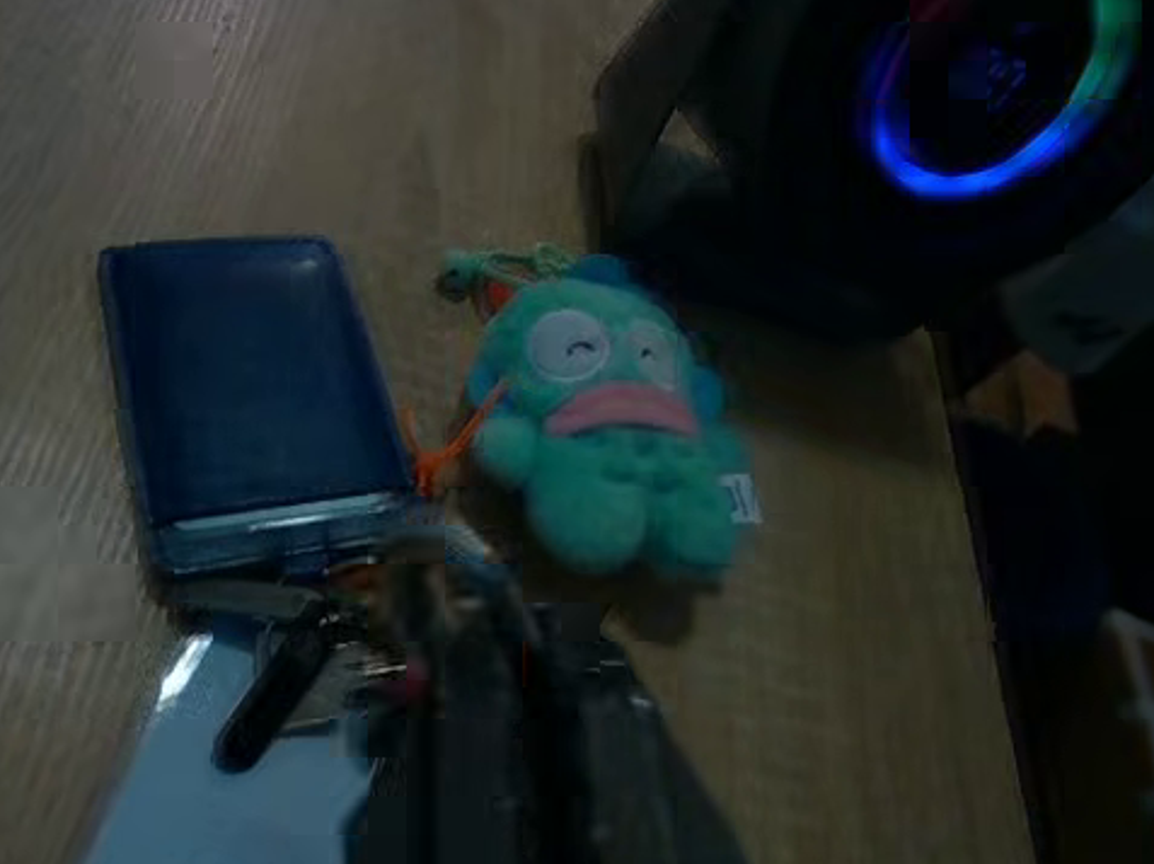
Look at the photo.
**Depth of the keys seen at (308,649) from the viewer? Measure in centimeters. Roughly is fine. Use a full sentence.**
The keys seen at (308,649) appears at a camera distance of 23 cm.

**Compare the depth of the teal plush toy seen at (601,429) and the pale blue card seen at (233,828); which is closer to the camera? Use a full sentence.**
Depth-wise, of the teal plush toy seen at (601,429) and the pale blue card seen at (233,828), the nearer is the pale blue card.

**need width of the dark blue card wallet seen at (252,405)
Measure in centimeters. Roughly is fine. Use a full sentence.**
From the image, the width of the dark blue card wallet seen at (252,405) is estimated at 7 cm.

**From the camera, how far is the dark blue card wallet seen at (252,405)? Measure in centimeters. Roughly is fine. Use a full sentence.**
From where the picture was taken, the dark blue card wallet seen at (252,405) is about 25 cm away.

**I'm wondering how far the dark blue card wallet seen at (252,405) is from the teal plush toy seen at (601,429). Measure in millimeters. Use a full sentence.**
The distance separating the teal plush toy seen at (601,429) and the dark blue card wallet seen at (252,405) is roughly 93 mm.

